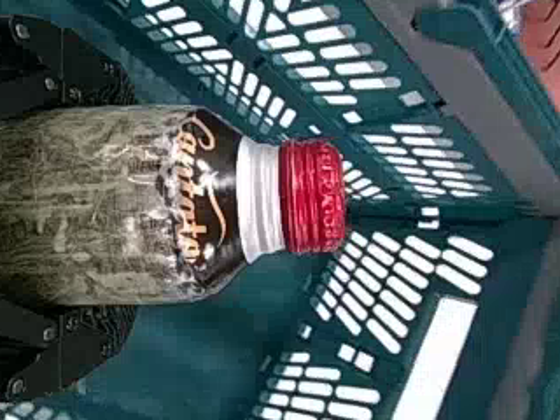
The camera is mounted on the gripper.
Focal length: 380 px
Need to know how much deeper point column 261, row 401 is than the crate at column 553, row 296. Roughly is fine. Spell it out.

One hundred forty-five millimetres

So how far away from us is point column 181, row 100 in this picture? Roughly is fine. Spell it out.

Three hundred forty-six millimetres

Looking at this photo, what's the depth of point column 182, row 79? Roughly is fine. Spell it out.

Three hundred forty-three millimetres

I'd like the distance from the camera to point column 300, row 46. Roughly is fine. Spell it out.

Two hundred thirty-one millimetres

